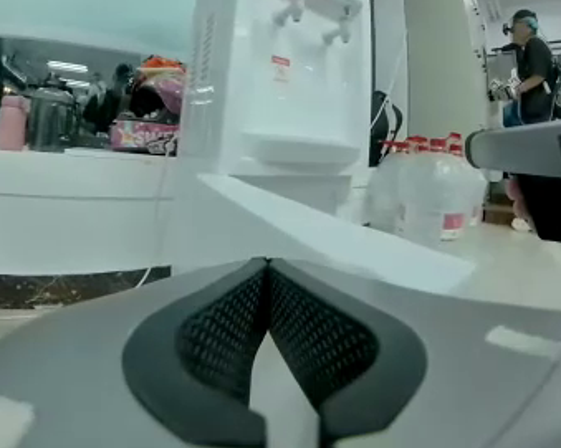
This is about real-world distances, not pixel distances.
what is distance between the spot at (x=105, y=214) and the spot at (x=348, y=68)
Answer in a sentence.
The Euclidean distance from the spot at (x=105, y=214) to the spot at (x=348, y=68) measures 626 mm.
nearer the camera? the spot at (x=91, y=5) or the spot at (x=348, y=68)
Answer in a sentence.
Comparing the spot at (x=91, y=5) and the spot at (x=348, y=68), the smaller distance from the camera belongs to the spot at (x=348, y=68).
Find the real distance, not the image one, between the spot at (x=91, y=5) and the spot at (x=376, y=187). Answer in a sentence.
The spot at (x=91, y=5) and the spot at (x=376, y=187) are 1426 mm apart.
Which of the spot at (x=376, y=187) and the spot at (x=359, y=4) is at the greater distance from the camera? Answer in a sentence.
Between the spot at (x=376, y=187) and the spot at (x=359, y=4), the object deeper in the scene is the spot at (x=376, y=187).
